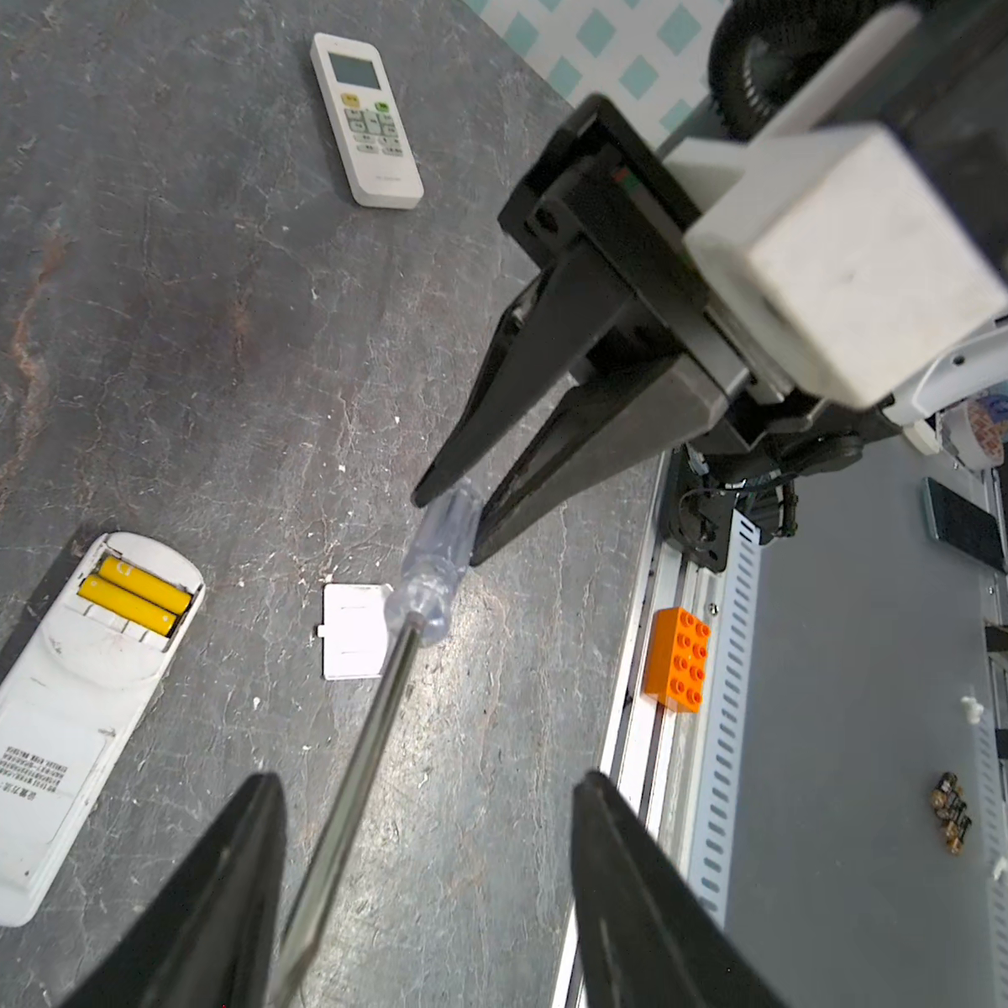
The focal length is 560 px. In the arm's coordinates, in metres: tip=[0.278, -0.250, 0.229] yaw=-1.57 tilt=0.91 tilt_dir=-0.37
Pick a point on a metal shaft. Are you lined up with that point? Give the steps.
Metal shaft: at (310, 911)
Spot straight below the gripper: (229, 750)
Error right in the picture ≈ -0.017 m (as if seen from straight overhead; perspective puts the point's pixel right of the landing spot)
Error up in the picture ≈ -0.011 m
Picture right, in the arm's axes = (cos(yaw), sin(yaw)) = (cos(-1.57), sin(-1.57)) = (0.001, -1.000)
Picture up, in the arm's axes = (-sin(yaw), cos(yaw)) = (1.000, 0.001)
Move = error right × picture right + error up × picture up = -0.017 × (0.001, -1.000) + (-0.011) × (1.000, 0.001) = (-0.011, 0.017) m
Target = tip + move = (0.278, -0.250) + (-0.011, 0.017) = (0.267, -0.233) m
Distance to move = √((-0.011)² + 0.017²) = 0.02025 m
Lined up (within 0.02 m)? 0.02025 ≥ 0.02, so no
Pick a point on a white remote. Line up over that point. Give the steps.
White remote: at (383, 176)
Spot straight below the gripper: (229, 750)
Error right in the picture ≈ 0.063 m
Error up in the picture ≈ 0.357 m
Picture right, in the arm's axes = (cos(yaw), sin(yaw)) = (cos(-1.57), sin(-1.57)) = (0.001, -1.000)
Picture up, in the arm's axes = (-sin(yaw), cos(yaw)) = (1.000, 0.001)
Move = error right × picture right + error up × picture up = 0.063 × (0.001, -1.000) + 0.357 × (1.000, 0.001) = (0.357, -0.063) m
Target = tip + move = (0.278, -0.250) + (0.357, -0.063) = (0.635, -0.313) m
Distance to move = √(0.357² + (-0.063)²) = 0.363 m
Lined up to begin with (within 0.02 m)? 0.363 ≥ 0.02, so no
